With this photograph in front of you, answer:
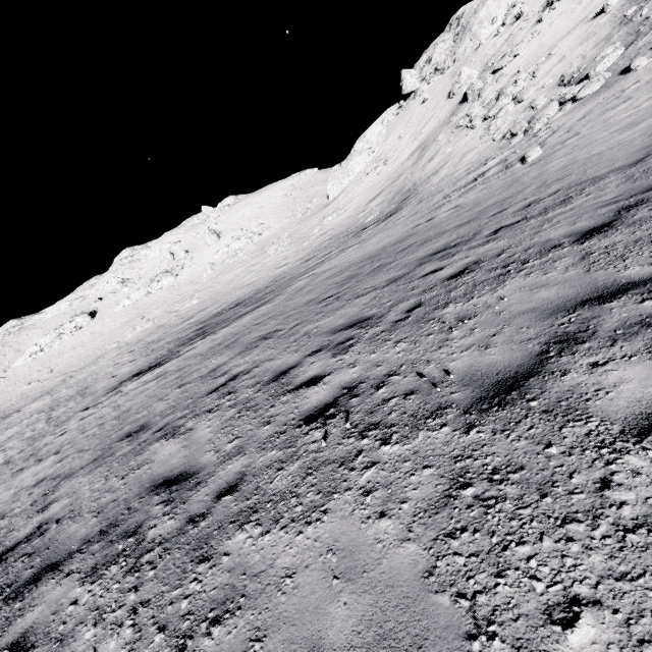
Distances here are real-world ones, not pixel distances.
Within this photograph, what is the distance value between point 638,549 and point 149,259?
7536cm

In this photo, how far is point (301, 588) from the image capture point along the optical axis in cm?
218

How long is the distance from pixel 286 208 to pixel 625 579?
57.9 meters

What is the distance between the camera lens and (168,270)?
5681 cm

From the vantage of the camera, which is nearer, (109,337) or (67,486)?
(67,486)

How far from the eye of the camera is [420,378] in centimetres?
381

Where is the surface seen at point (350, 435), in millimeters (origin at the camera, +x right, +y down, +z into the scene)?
(265, 1164, 3465)

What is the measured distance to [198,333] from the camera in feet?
75.4

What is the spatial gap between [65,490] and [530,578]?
8197 mm

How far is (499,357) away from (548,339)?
0.48m

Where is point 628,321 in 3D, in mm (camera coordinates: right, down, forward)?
(2754, -42, 2973)

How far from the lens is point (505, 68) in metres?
27.2

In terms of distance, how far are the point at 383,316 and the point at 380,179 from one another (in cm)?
3571

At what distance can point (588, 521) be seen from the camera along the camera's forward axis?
1740 millimetres

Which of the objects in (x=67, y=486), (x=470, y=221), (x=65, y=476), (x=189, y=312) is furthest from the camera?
(x=189, y=312)

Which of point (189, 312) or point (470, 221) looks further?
point (189, 312)

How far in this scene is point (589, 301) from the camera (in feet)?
11.6

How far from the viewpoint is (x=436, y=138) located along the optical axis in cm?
3116

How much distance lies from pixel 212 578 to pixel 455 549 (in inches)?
77.3

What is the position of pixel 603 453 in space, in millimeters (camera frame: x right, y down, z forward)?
(1718, 791, 2018)

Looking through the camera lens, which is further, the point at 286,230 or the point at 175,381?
the point at 286,230

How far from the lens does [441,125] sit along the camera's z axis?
1273 inches

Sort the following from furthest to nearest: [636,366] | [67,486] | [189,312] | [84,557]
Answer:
[189,312], [67,486], [84,557], [636,366]
